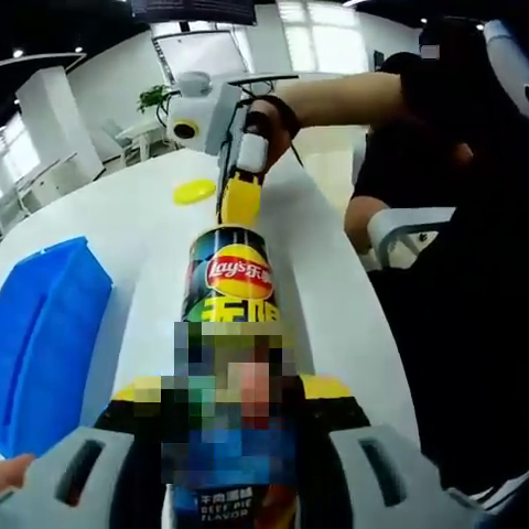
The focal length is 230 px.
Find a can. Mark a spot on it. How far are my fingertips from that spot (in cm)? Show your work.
Where the fingertips would meet: pixel (228, 357), depth: about 12.4 cm
Can: pixel (228, 278), depth: about 12.7 cm
Forward = object depth - fingertip depth = 12.7 - 12.4 = 0.3 cm
Right of the fingertips: about 0.0 cm
Down from the fingertips: about -4.5 cm
Straight-line distance = sqrt(forward^2 + right^2 + down^2) = sqrt(0.3^2 + 0.0^2 + (-4.5)^2) = 4.5 cm
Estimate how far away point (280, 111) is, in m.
0.216
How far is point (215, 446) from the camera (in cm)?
6.8
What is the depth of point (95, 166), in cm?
340.0
